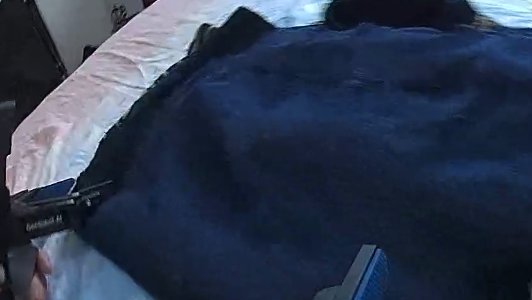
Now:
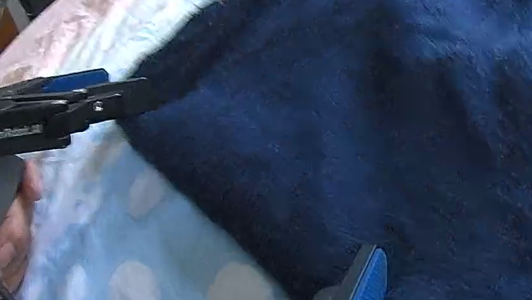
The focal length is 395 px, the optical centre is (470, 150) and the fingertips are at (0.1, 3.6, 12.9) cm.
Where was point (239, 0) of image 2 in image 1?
[127, 123]
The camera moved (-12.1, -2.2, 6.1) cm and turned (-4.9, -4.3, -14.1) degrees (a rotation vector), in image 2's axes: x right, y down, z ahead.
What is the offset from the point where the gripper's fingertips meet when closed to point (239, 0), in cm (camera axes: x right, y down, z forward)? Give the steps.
In image 1: (127, 123)
Lens distortion: too large to triangulate
Depth ≈ 21.1 cm
Right of the camera ≈ -14.9 cm
Down from the camera ≈ -9.7 cm
From the fingertips = (right, down, depth) - fingertips = (-14.9, -9.7, 21.1) - (0.1, 3.6, 12.9) = (-15.0, -13.3, 8.2) cm
Would the fingertips close on that exact spot? no
